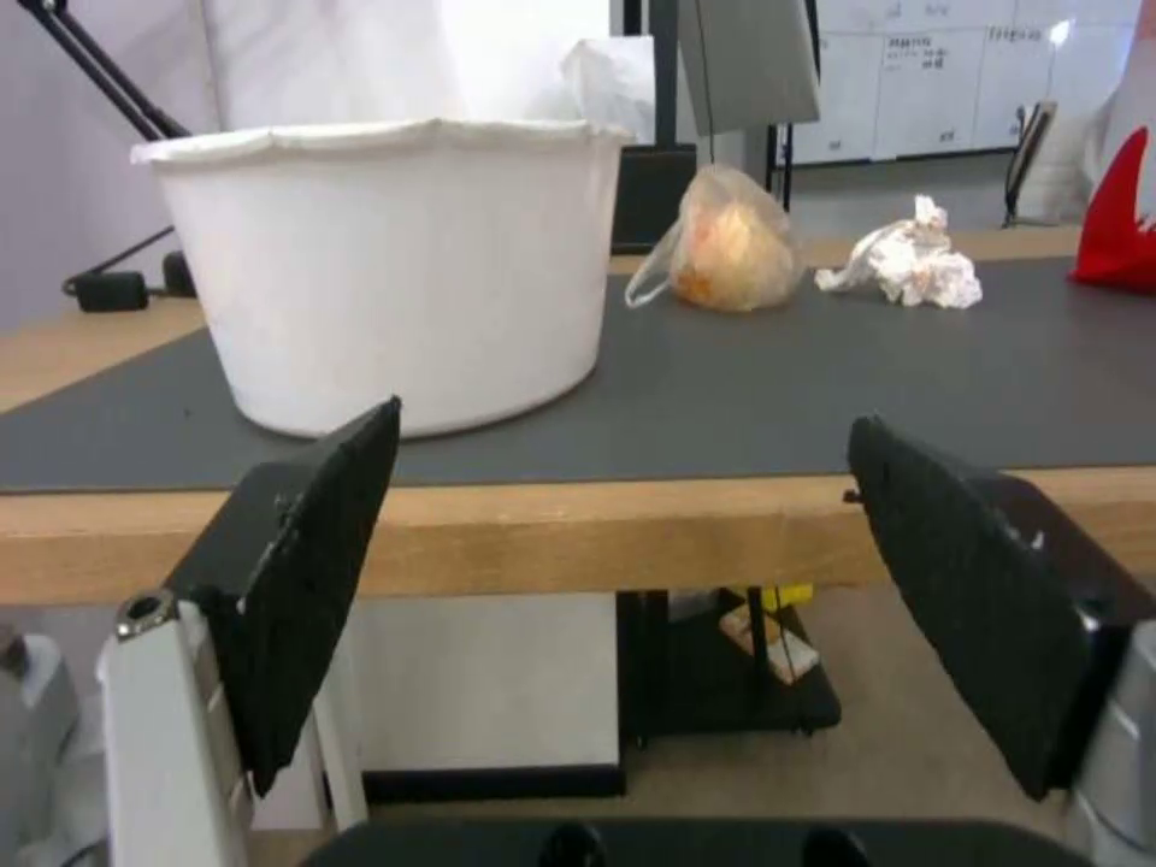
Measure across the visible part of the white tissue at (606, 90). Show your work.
Physical span ≈ 9.9 cm
Endpoints: (571, 90), (654, 90)
Span in pixels = 654 − 571 = 83 px
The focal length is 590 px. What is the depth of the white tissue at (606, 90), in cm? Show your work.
Depth = focal length × physical span / span in pixels = 590 × 9.9 / 83 = 70.4 cm
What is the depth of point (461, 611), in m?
1.015
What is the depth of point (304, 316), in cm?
21.7
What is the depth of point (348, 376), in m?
0.225
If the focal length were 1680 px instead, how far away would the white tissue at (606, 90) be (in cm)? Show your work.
Depth = focal length × physical span / span in pixels = 1680 × 9.9 / 83 = 200.4 cm
